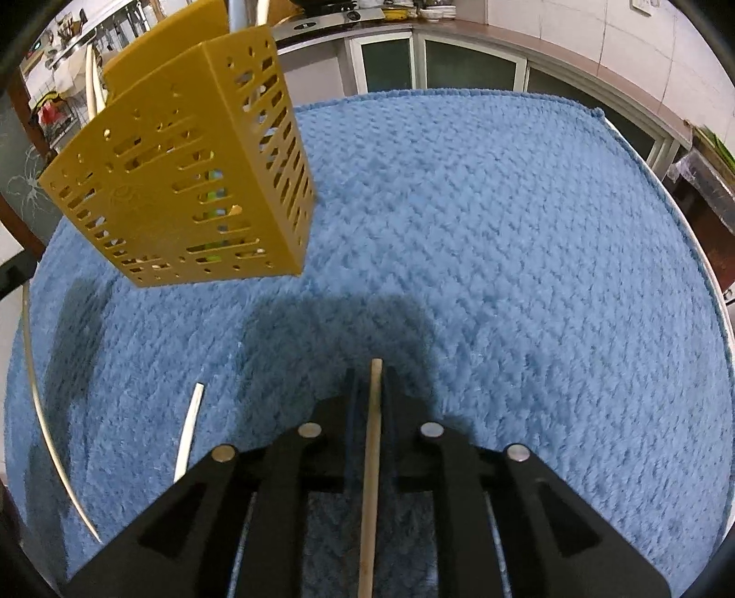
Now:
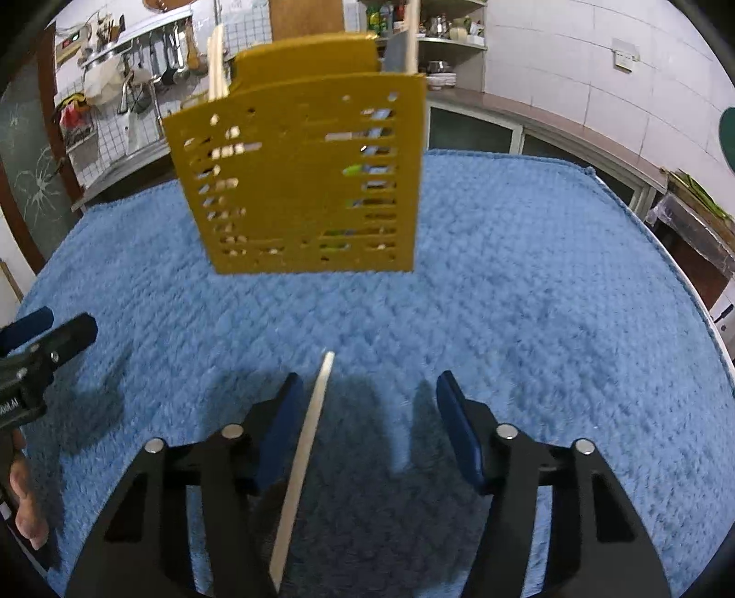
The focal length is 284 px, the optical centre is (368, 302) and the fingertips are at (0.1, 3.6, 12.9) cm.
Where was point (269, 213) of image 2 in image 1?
[140, 240]
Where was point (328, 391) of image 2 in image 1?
[198, 423]
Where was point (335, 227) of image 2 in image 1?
[195, 242]
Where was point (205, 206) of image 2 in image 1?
[98, 239]
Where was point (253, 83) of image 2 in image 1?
[117, 92]
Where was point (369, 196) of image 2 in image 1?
[211, 207]
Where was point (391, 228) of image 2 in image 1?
[251, 236]
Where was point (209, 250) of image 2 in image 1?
[122, 269]
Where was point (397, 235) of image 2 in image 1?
[261, 241]
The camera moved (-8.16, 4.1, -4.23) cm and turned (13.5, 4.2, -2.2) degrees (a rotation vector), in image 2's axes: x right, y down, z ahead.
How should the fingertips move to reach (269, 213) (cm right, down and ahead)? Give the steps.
In image 1: (140, 240)
Lens distortion: too large to triangulate
Estimated depth ≈ 16.2 cm
Right of the camera ≈ -6.1 cm
Down from the camera ≈ -5.5 cm
From the fingertips = (right, down, depth) − fingertips = (-6.1, -5.5, 16.2) − (0.1, 3.6, 12.9) = (-6.2, -9.1, 3.3) cm
Between the fingers? no
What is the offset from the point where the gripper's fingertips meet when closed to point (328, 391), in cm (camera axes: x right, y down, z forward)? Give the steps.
In image 1: (198, 423)
Lens distortion: too large to triangulate
Estimated depth ≈ 13.9 cm
Right of the camera ≈ -2.0 cm
Down from the camera ≈ 4.6 cm
From the fingertips = (right, down, depth) − fingertips = (-2.0, 4.6, 13.9) − (0.1, 3.6, 12.9) = (-2.1, 1.0, 1.0) cm
Between the fingers? maybe
